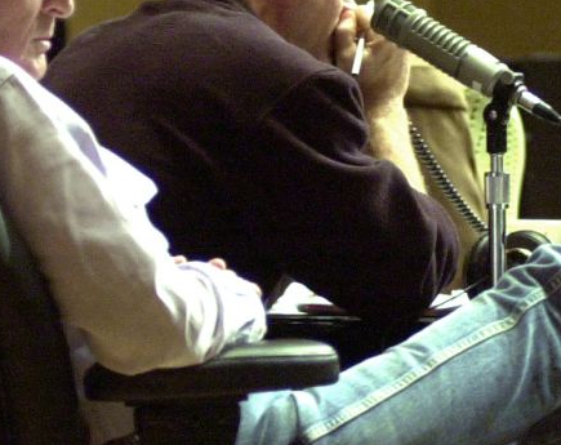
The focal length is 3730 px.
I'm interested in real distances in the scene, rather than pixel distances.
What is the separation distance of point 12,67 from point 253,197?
3.72 feet

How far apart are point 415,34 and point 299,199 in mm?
314

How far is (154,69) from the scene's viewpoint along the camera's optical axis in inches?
162

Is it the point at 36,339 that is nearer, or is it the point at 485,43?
the point at 36,339

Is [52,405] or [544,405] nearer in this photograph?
[52,405]

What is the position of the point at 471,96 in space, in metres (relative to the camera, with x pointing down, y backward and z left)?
(-0.21, -6.27, -0.32)

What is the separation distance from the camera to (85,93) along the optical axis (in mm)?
4152

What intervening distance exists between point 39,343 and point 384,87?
2125 mm

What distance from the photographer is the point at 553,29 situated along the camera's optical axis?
10.5 m

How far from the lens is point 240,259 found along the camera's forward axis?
4038 millimetres

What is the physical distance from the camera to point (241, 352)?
9.45 feet

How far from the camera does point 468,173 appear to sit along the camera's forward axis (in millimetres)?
6029

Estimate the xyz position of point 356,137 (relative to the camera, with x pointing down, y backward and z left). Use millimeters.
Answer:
(-93, -4062, -83)

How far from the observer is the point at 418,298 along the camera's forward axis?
400 centimetres

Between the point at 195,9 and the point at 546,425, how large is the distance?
1039 mm

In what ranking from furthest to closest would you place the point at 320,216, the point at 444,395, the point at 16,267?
the point at 320,216
the point at 444,395
the point at 16,267

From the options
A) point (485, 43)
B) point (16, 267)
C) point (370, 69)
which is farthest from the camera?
point (485, 43)

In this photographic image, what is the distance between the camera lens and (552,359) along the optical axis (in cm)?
342

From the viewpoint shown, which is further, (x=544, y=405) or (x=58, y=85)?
(x=58, y=85)

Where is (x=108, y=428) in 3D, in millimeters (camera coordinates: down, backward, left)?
(169, -3055, 140)

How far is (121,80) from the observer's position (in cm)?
413

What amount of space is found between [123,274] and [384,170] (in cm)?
119

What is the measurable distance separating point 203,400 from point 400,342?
96 cm
